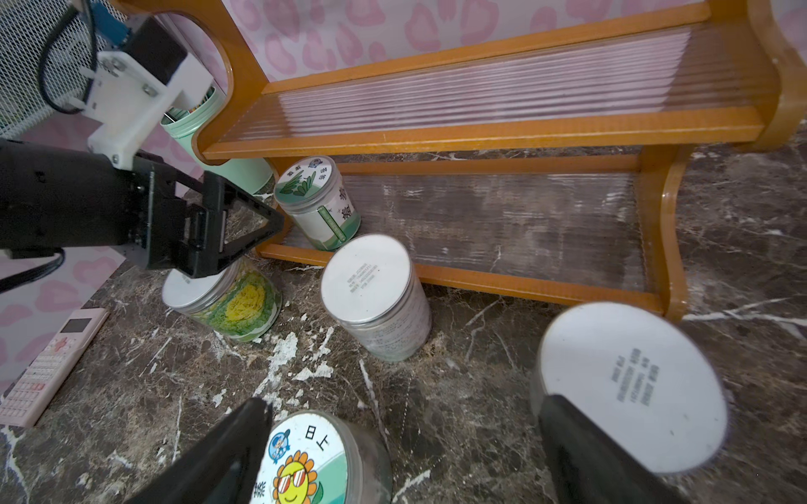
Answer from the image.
Operator: The green leaf lid near <312, 194>, left or right of the fingertips, and how much, in metres? Tell me briefly.
Robot: Around 0.104 m left.
Operator: How far does the hand have to reach forward to get level with the green leaf lid near <312, 194>, in metres? Tell me briefly.
Robot: I'd say 0.258 m.
